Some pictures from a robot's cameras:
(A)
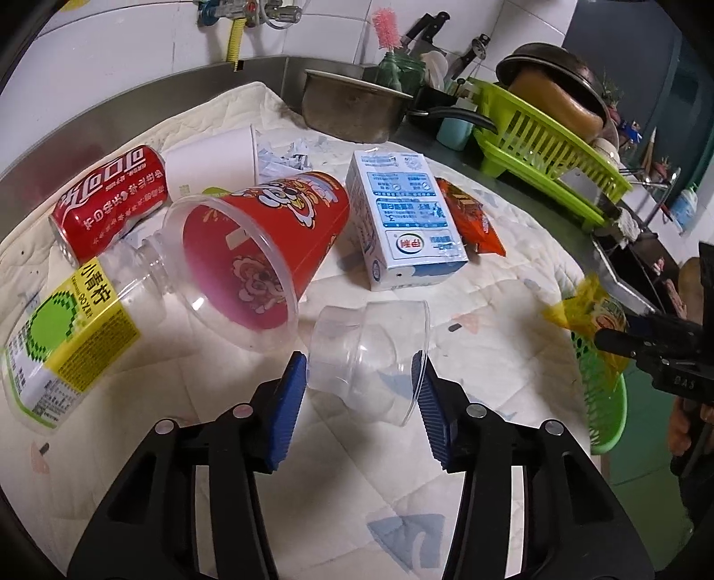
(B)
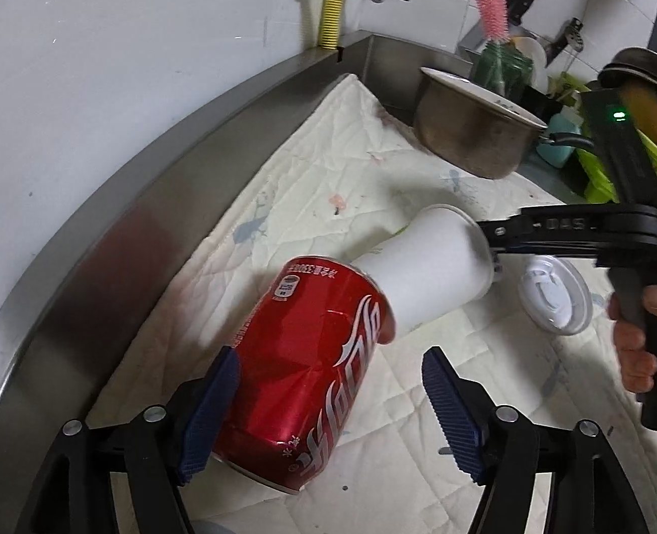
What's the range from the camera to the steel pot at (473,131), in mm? 305 mm.
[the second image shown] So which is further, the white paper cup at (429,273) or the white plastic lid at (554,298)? The farther one is the white plastic lid.
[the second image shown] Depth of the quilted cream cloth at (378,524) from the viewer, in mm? The depth is 126 mm.
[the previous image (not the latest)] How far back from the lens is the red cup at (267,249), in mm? Somewhere near 104 mm.
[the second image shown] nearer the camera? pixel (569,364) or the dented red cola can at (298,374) That's the dented red cola can at (298,374).
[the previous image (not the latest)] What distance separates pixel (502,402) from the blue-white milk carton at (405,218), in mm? Looks like 148 mm.
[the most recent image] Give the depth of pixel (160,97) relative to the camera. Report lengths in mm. The camera is 120 mm from pixel (160,97).
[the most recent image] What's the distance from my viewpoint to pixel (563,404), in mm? The camera is 175 mm from pixel (563,404).
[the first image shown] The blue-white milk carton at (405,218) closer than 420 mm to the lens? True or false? True.
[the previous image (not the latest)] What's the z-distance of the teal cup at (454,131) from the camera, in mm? The depth is 496 mm.
